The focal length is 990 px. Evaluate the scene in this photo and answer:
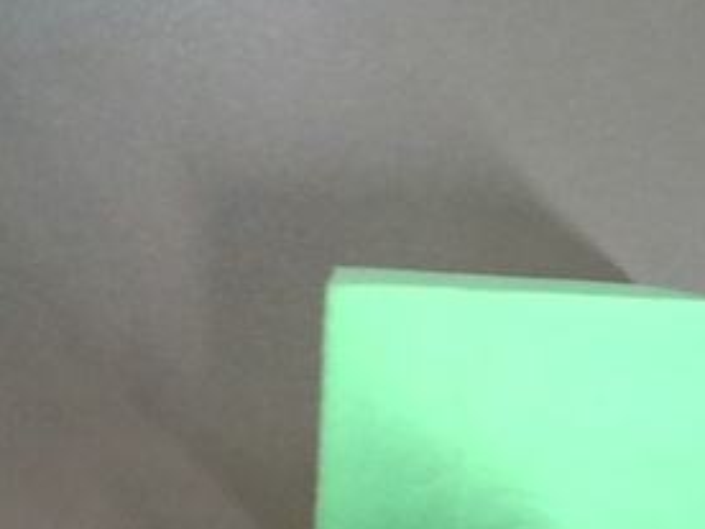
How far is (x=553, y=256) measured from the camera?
19.7 cm

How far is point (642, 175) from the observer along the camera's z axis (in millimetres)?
197

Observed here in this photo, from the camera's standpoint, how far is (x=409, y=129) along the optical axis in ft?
0.638

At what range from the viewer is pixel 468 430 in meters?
0.134

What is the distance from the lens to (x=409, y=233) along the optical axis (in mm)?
195

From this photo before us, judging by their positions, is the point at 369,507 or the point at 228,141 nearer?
the point at 369,507

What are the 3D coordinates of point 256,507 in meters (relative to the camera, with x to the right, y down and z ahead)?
(-0.019, 0.049, 0.193)

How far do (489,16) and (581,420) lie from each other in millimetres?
90

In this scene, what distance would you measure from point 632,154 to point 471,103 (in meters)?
0.032

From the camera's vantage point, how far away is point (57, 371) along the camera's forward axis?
0.191 meters

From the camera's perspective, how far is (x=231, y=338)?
0.633 ft

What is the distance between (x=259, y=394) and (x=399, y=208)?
0.045 metres

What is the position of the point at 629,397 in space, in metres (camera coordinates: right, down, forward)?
(0.037, 0.018, 0.135)

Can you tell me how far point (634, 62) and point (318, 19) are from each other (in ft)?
0.197

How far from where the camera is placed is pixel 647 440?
0.442 feet

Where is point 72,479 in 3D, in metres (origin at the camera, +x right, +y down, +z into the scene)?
(-0.056, 0.043, 0.191)

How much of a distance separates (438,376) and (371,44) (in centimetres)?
8.3

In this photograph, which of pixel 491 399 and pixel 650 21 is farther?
pixel 650 21

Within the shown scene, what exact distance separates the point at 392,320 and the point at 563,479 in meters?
0.032

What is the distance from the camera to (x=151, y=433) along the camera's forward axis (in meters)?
0.192
